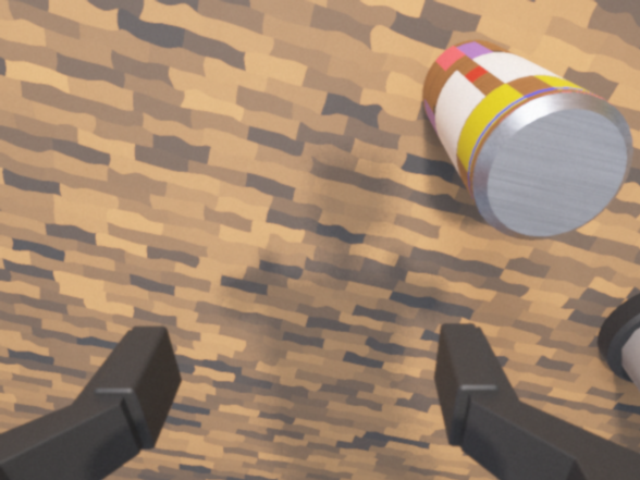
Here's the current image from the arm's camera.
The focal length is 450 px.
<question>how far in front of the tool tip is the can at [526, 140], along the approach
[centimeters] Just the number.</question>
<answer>6.4</answer>
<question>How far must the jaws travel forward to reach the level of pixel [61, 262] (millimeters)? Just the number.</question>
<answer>202</answer>
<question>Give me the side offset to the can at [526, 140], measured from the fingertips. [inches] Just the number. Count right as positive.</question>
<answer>+2.6</answer>
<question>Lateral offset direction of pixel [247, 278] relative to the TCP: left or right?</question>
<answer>left</answer>
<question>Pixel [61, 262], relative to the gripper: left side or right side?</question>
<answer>left</answer>
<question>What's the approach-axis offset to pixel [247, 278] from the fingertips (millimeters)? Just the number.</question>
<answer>201</answer>
